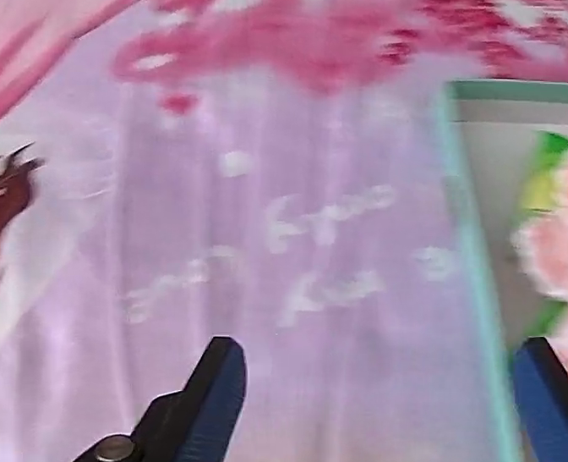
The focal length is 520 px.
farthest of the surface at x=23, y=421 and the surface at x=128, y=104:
The surface at x=128, y=104.
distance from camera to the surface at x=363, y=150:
0.25 meters.
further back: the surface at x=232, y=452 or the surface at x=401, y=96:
The surface at x=401, y=96.
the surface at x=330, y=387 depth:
0.20 meters.
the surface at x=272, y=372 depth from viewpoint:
0.20 meters.
